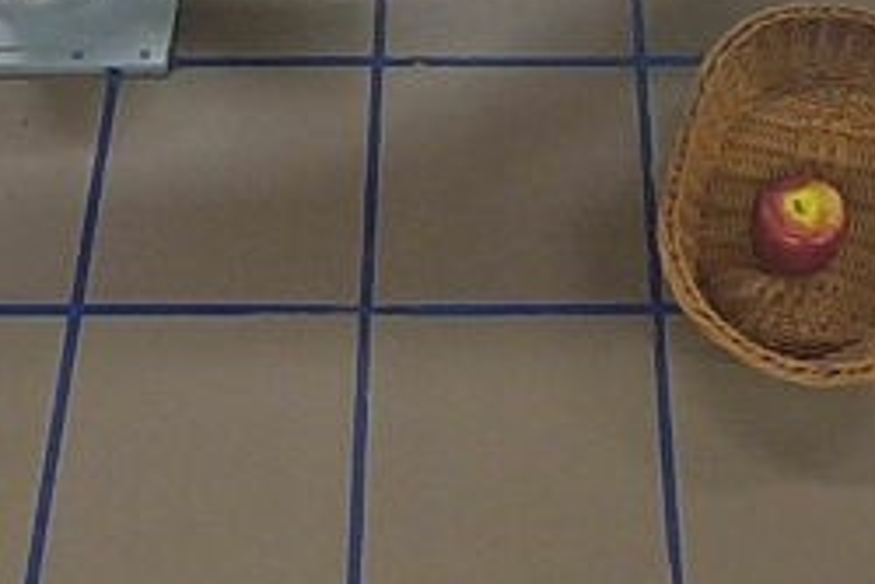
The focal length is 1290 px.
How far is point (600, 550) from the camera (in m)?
0.97
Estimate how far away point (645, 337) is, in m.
1.05
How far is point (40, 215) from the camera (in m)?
1.11
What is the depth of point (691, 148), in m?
1.07
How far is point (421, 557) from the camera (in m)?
0.97
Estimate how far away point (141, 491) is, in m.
0.99
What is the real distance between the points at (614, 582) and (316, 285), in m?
0.34
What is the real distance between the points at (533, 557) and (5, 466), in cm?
41.4
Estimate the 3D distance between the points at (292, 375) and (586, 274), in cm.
25.4
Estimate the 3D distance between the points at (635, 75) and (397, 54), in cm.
21.9
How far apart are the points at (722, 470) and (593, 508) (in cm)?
10.5
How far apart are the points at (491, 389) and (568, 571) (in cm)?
15.2
